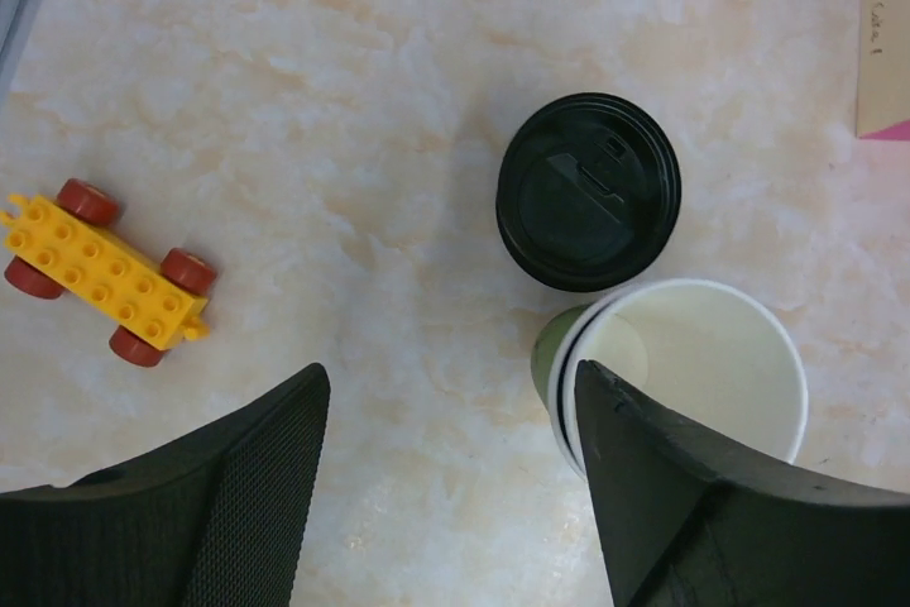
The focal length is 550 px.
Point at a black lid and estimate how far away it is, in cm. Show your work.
Location: (589, 180)
Endpoints: (575, 291), (603, 93)
Span in the image = sqrt((603 - 575)**2 + (291 - 93)**2) = 200 px
Real span ~ 9.7 cm
Distance = focal length * real span / span in the image = 550 * 9.7 / 200 = 26.7 cm
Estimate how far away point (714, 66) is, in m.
0.319
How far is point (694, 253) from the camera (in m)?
0.320
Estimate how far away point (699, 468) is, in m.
0.077
